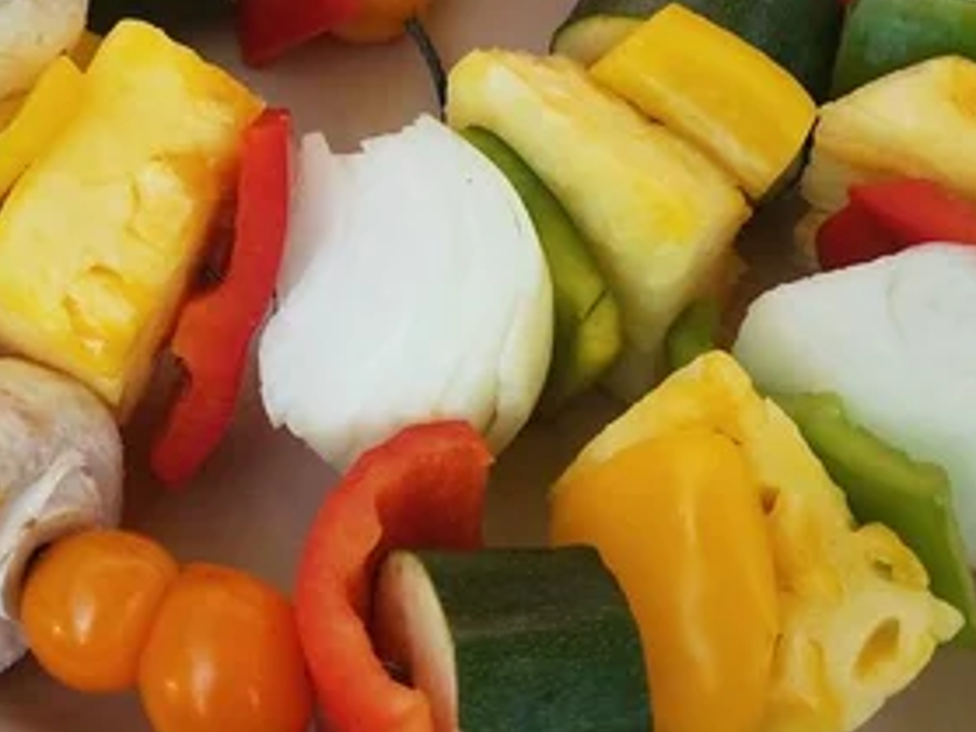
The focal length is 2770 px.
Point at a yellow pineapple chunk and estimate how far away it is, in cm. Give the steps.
Position in the image: (816, 569)
Endpoints: (690, 366), (879, 705)
Size in pixels = sqrt((879 - 690)^2 + (705 - 366)^2) = 388 px
Physical size ≈ 5.6 cm
Depth = focal length * physical size / size in pixels = 2770 * 5.6 / 388 = 40.0 cm
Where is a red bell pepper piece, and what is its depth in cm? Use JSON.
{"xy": [351, 667], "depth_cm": 38.8}
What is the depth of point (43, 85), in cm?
44.8
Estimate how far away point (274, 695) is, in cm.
40.2
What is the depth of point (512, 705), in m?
0.382
